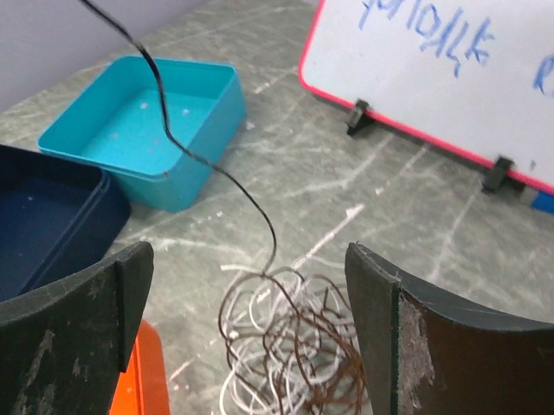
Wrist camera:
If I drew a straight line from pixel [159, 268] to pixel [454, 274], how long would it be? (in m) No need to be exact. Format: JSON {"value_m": 0.27}
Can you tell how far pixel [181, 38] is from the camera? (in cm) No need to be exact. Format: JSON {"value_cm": 62}
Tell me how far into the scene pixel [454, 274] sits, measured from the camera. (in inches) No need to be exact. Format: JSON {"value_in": 13}
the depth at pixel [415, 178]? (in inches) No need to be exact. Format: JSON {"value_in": 15}
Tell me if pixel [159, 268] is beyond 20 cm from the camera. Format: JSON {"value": true}
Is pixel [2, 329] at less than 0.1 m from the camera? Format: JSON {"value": true}
